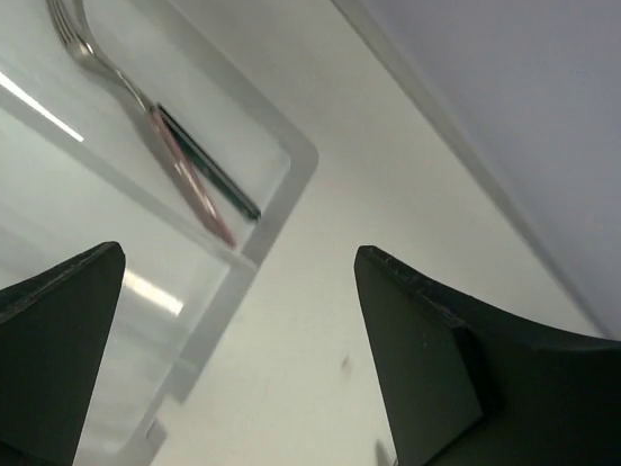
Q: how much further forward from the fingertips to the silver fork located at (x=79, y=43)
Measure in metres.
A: Moving straight along its axis, the tool tip reaches the level of the silver fork located at (x=79, y=43) after 0.160 m.
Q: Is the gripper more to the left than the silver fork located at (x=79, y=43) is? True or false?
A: False.
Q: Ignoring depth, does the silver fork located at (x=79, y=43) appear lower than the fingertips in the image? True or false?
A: False.
